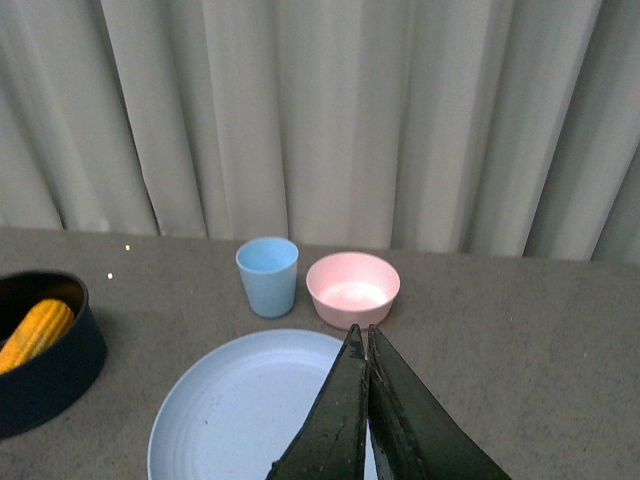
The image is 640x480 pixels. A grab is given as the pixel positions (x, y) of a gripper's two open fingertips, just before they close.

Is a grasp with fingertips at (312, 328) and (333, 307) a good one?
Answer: Yes

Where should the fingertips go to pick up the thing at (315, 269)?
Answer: [[368, 294], [409, 289]]

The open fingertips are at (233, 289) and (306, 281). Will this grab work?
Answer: Yes

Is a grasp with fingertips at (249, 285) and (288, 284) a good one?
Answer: No

